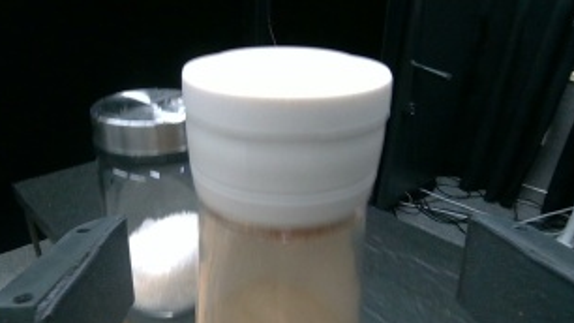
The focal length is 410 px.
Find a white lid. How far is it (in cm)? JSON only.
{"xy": [287, 104], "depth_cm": 9.6}
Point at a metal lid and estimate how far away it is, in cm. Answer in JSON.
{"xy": [135, 117], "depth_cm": 18.3}
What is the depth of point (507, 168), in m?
1.805
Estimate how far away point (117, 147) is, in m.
0.181
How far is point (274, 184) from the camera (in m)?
0.105
